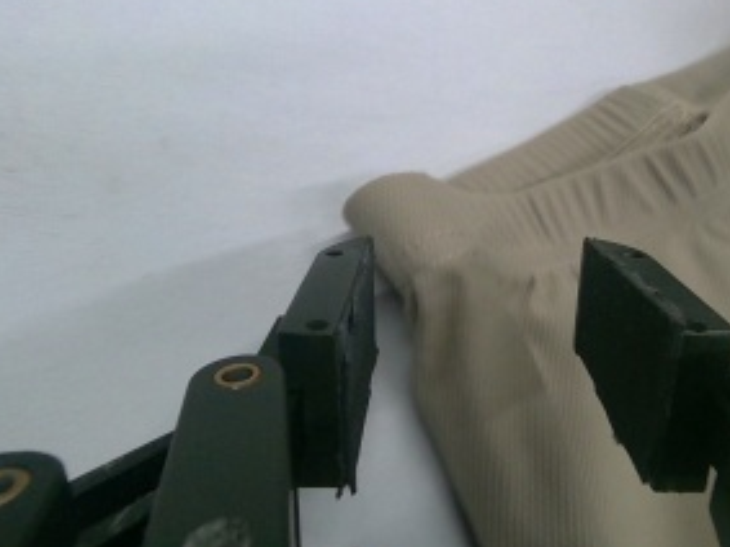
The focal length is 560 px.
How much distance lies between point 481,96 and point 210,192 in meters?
0.088

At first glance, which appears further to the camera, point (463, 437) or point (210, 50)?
point (210, 50)

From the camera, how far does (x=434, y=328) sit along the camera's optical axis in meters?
0.114

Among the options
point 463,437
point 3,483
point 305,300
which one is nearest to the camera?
point 3,483

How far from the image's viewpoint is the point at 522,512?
10.0 centimetres

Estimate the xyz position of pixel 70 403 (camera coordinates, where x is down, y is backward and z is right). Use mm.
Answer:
(22, -100, -50)

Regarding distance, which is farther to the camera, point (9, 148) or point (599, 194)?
point (599, 194)

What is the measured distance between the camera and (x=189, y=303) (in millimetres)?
114

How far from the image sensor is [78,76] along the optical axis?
129mm

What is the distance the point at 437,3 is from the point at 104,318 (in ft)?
0.460

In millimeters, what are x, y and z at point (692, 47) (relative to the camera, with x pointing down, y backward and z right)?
(-96, -224, 139)

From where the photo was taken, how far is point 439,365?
4.43 inches

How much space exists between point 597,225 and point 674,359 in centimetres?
10.4

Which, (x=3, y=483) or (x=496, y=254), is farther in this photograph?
(x=496, y=254)

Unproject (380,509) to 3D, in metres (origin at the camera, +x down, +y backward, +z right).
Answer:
(0.048, -0.113, 0.003)

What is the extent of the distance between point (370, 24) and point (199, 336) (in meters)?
0.107

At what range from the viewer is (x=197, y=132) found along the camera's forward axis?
13.2 cm

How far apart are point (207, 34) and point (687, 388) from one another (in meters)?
0.135

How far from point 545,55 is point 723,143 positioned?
7.4 centimetres

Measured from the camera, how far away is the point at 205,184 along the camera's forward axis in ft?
0.416

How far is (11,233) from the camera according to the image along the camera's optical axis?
0.110 metres

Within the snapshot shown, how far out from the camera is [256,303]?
11.8 cm

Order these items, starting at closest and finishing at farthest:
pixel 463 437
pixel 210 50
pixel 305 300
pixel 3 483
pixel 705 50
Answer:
pixel 3 483
pixel 305 300
pixel 463 437
pixel 210 50
pixel 705 50
